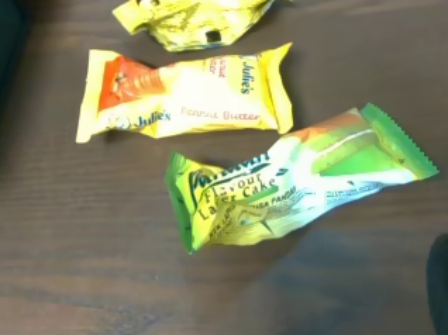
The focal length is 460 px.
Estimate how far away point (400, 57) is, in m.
0.27
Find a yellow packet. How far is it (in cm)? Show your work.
Position in the image: (213, 93)
Edges: (84, 96), (283, 89)
Apparent size = √((283 - 84)² + (96 - 89)²) = 199 px
Physical size ≈ 11.3 cm
Depth = focal length × physical size / apparent size = 460 × 11.3 / 199 = 26.1 cm
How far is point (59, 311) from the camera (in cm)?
21.1
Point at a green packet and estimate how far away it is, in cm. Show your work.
Position in the image: (336, 161)
Edges: (291, 133), (313, 220)
Apparent size = √((313 - 291)² + (220 - 133)²) = 90 px
Physical size ≈ 4.3 cm
Depth = focal length × physical size / apparent size = 460 × 4.3 / 90 = 22.0 cm
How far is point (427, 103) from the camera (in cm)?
24.5
